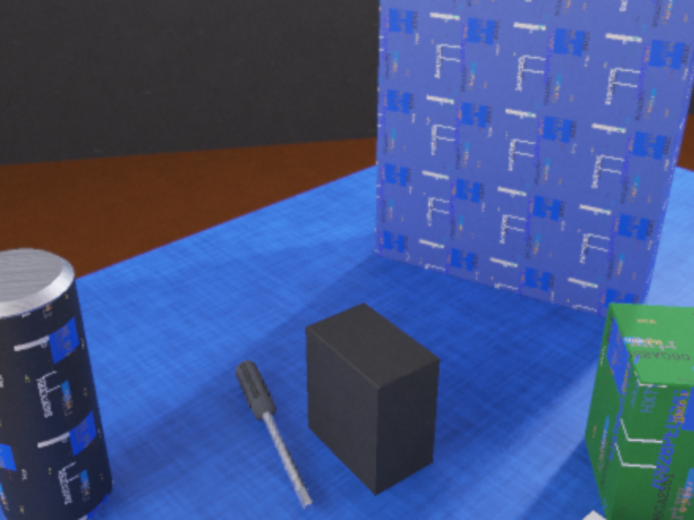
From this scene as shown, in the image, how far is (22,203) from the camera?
7.952 feet

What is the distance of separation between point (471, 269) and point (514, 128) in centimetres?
11.7

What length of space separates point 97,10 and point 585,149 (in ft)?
7.670

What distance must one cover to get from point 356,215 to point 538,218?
190 millimetres

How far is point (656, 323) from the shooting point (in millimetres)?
379

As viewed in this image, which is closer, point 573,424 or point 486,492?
point 486,492

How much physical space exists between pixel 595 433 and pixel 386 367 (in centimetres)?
12.4

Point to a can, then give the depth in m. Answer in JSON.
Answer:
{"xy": [32, 388], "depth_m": 0.335}

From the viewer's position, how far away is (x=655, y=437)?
0.355 m

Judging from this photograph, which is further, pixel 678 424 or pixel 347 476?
pixel 347 476

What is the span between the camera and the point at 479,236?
0.561 meters

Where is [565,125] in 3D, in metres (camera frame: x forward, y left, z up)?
(0.493, -0.140, 0.086)

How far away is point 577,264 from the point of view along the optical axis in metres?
0.533

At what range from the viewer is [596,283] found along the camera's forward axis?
0.533m

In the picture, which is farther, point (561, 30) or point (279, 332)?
point (279, 332)

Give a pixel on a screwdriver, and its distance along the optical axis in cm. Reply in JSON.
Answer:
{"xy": [266, 414], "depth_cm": 44.2}

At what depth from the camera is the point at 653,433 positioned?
35.4 cm

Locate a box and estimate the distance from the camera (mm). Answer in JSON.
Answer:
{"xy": [541, 60], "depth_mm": 481}

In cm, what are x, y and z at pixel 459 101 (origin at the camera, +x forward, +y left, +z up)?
(52.1, -7.6, 10.7)

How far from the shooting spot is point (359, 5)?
264.9cm
